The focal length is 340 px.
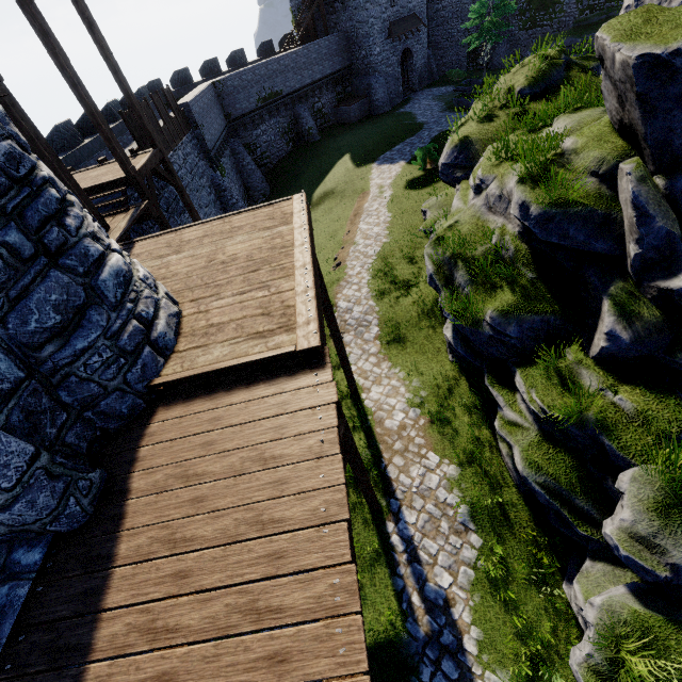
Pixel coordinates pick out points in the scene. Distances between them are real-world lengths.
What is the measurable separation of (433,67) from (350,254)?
36644mm

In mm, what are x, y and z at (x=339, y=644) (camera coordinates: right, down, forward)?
(-11, 2108, 2371)

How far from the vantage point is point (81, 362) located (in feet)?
12.8

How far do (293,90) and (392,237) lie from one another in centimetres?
2287

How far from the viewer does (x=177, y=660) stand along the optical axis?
2.51 metres

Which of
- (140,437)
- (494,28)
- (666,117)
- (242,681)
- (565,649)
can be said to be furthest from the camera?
(494,28)

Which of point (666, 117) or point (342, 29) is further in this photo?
point (342, 29)

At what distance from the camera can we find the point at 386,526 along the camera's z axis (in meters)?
8.05

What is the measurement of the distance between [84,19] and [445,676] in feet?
62.2

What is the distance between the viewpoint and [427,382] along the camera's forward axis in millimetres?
10375

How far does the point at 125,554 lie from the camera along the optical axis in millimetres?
3139

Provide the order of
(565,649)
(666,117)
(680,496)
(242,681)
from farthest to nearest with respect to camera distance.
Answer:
1. (565,649)
2. (666,117)
3. (680,496)
4. (242,681)

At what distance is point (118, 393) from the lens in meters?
4.19

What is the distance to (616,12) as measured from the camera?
2889 centimetres

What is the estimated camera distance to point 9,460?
2939 mm

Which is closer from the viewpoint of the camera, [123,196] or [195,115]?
[123,196]

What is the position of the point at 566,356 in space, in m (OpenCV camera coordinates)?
(4.52, 0.31, 6.84)

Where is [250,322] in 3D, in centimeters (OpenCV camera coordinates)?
(-130, -27, 494)

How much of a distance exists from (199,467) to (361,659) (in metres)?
2.25

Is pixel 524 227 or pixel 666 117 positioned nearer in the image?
pixel 666 117

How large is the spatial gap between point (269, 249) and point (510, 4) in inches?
1597

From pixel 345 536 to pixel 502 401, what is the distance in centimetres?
588

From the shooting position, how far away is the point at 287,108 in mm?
30750
